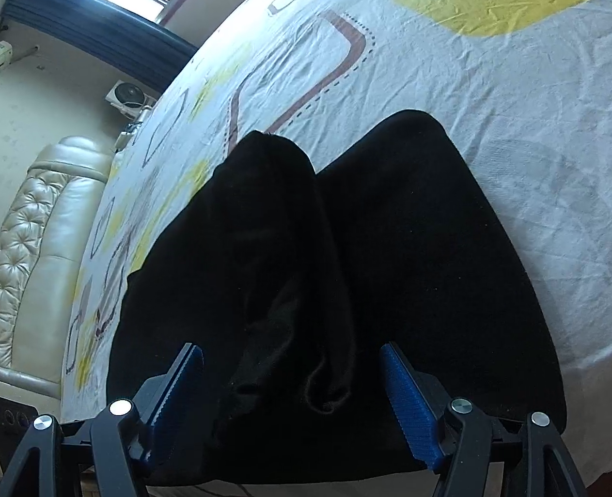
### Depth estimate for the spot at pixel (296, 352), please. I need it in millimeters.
The distance between the lens and the spot at pixel (296, 352) is 131 mm.

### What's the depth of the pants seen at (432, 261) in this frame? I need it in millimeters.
From where the picture was taken, the pants seen at (432, 261) are about 116 mm away.

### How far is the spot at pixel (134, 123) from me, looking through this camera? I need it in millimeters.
Measured from the camera, the spot at pixel (134, 123) is 1751 mm away.

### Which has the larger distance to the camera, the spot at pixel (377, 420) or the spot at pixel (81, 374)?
Comparing the spot at pixel (81, 374) and the spot at pixel (377, 420), the more distant object is the spot at pixel (81, 374).

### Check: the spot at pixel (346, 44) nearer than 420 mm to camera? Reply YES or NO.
YES

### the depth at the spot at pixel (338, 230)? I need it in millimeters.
The distance from the camera to the spot at pixel (338, 230) comes out to 150 mm.

